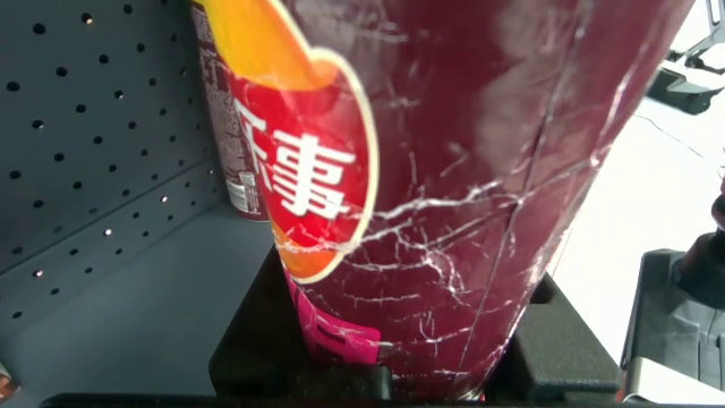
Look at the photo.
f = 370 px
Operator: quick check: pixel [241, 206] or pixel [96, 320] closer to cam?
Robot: Out of pixel [241, 206] and pixel [96, 320], closest to the camera is pixel [96, 320].
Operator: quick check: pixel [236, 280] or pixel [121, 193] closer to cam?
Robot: Out of pixel [236, 280] and pixel [121, 193], closest to the camera is pixel [121, 193].
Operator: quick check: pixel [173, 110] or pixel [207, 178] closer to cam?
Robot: Out of pixel [173, 110] and pixel [207, 178], closest to the camera is pixel [173, 110].
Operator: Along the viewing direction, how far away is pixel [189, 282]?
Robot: Seen from the camera, pixel [189, 282] lies at a depth of 288 mm.
